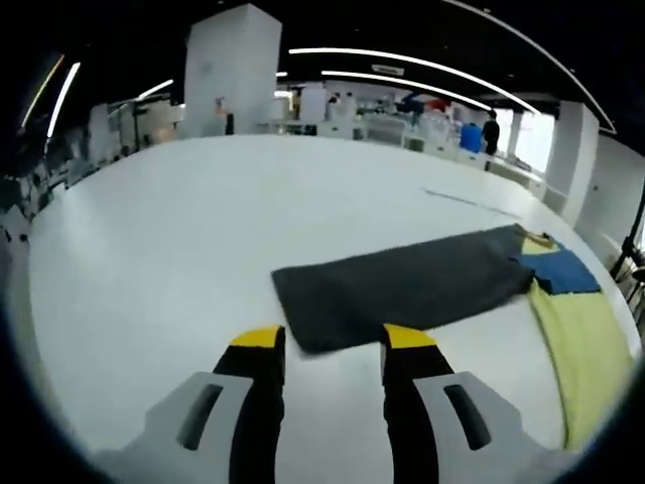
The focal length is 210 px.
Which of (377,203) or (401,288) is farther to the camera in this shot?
(377,203)

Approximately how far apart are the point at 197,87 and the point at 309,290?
3168mm

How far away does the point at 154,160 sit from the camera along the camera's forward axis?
64.0 centimetres

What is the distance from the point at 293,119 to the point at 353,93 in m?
4.561

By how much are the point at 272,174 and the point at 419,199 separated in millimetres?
306

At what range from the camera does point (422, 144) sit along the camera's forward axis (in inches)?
79.64

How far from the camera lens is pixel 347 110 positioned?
204.2cm

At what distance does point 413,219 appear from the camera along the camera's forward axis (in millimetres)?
310

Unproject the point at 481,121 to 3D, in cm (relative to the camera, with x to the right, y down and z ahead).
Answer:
(449.3, -346.3, 454.3)

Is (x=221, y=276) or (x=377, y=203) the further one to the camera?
(x=377, y=203)

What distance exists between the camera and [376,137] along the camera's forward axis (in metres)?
2.067

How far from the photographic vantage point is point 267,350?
8.3cm

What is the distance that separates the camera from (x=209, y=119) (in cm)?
208.0

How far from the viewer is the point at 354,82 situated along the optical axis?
522.0 centimetres

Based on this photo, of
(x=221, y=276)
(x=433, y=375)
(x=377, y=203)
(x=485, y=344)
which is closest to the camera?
(x=433, y=375)

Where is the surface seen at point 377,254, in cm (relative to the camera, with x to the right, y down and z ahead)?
(5.0, 1.9, 22.9)

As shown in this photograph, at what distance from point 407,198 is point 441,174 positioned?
0.319 meters
